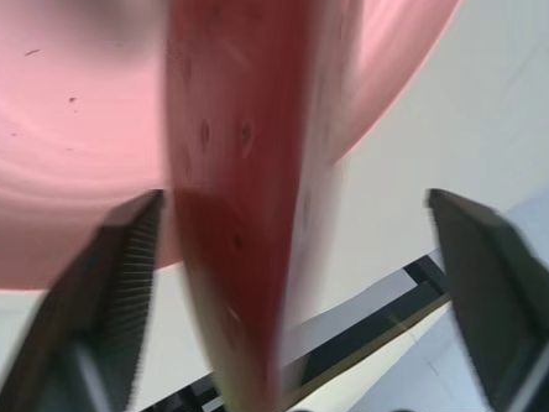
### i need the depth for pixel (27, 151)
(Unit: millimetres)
Looks like 141 millimetres.

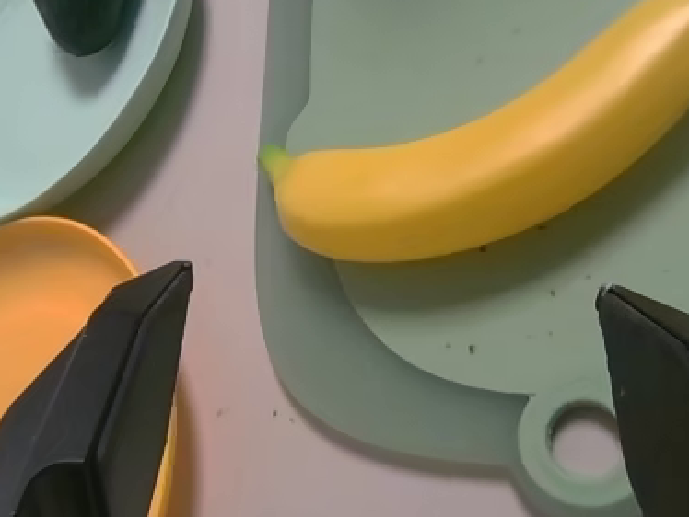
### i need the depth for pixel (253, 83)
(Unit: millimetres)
Looks like 290 millimetres.

